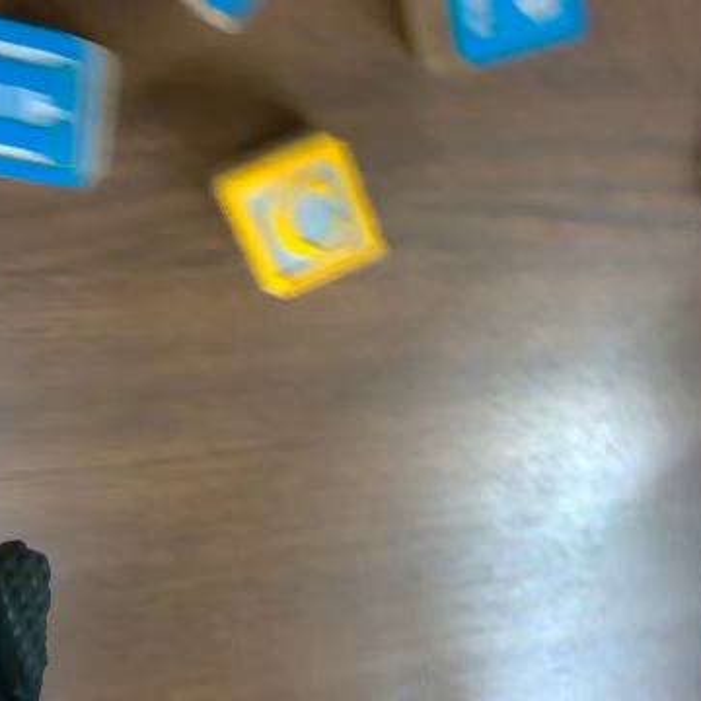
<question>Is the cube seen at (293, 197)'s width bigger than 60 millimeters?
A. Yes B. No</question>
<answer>B</answer>
